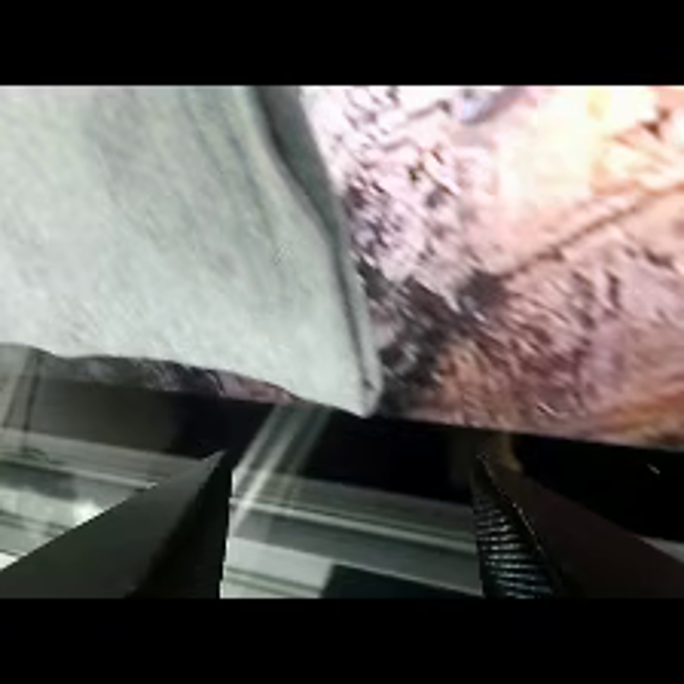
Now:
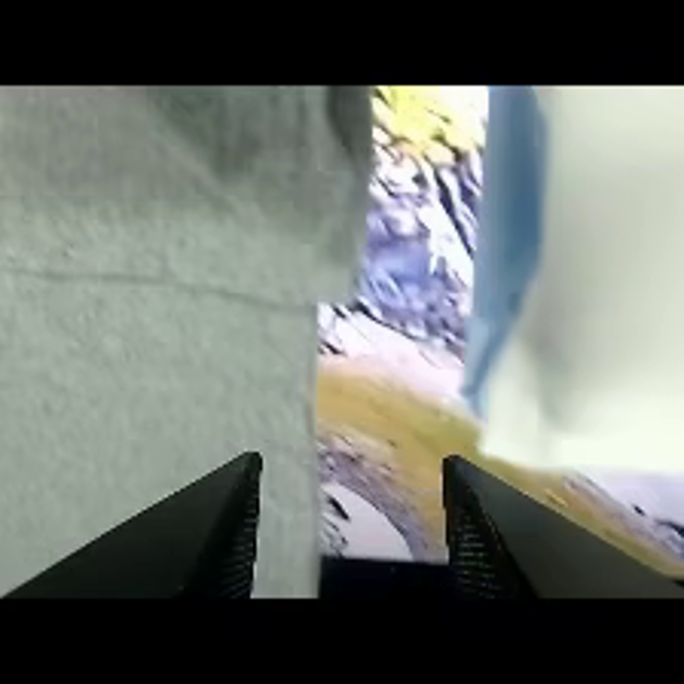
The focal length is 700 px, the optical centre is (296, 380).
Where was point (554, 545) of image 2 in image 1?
on the gripper
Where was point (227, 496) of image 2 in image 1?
on the gripper
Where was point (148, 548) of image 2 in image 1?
on the gripper
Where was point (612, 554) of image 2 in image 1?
on the gripper
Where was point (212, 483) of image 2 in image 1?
on the gripper
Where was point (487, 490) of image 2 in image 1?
on the gripper
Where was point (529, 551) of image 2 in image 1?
on the gripper
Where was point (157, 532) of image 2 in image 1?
on the gripper
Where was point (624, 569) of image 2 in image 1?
on the gripper
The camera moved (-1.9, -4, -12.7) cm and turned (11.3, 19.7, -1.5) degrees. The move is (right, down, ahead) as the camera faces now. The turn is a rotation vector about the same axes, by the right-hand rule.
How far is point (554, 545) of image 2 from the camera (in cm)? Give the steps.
In image 1: it moves with the camera, so can't triangulate
Depth by eye ≈ 12.3 cm
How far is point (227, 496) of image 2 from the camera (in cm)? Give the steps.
In image 1: it moves with the camera, so can't triangulate
Depth by eye ≈ 14.5 cm
